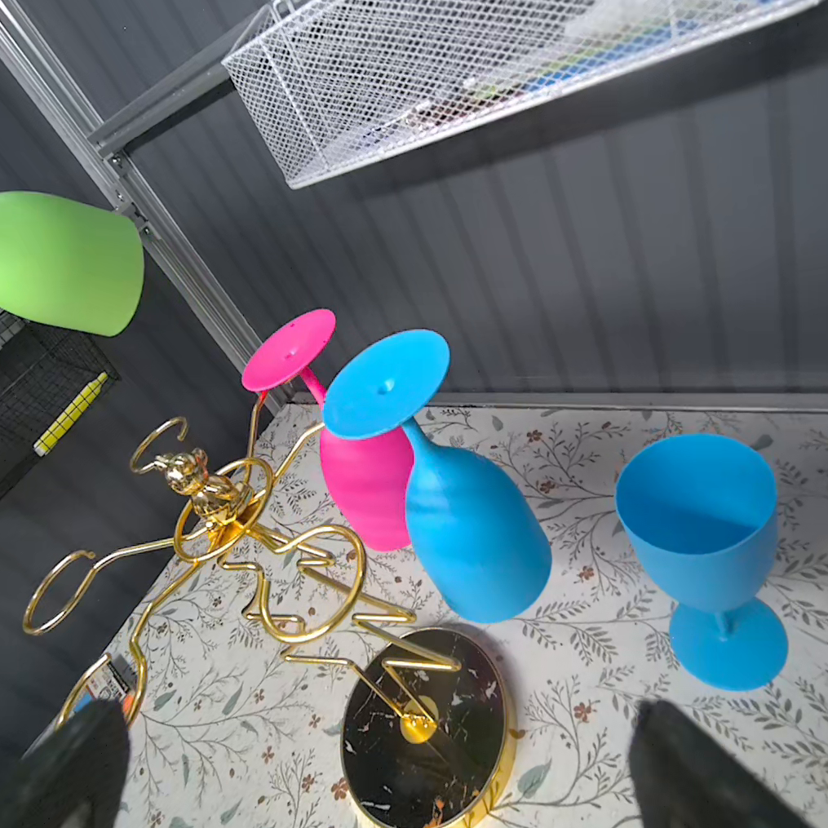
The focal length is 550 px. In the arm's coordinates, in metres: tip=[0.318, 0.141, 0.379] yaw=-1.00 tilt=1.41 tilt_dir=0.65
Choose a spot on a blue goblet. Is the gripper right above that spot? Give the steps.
Blue goblet: at (699, 486)
Going straight down, the gripper lands: below the picture
Offset right in the picture ≈ 0.125 m
Offset up in the picture ≈ 0.215 m
Picture right, in the arm's axes = (cos(yaw), sin(yaw)) = (cos(-1.00), sin(-1.00)) = (0.540, -0.841)
Picture up, in the arm's axes = (-sin(yaw), cos(yaw)) = (0.841, 0.540)
Move = offset right · picture right + offset up · picture up = 0.125 · (0.540, -0.841) + 0.215 · (0.841, 0.540) = (0.248, 0.011) m
Target = tip + move = (0.318, 0.141) + (0.248, 0.011) = (0.566, 0.152) m
Distance to move = √(0.248² + 0.011²) = 0.248 m
Lined up (within 0.02 m)? 0.248 ≥ 0.02, so no
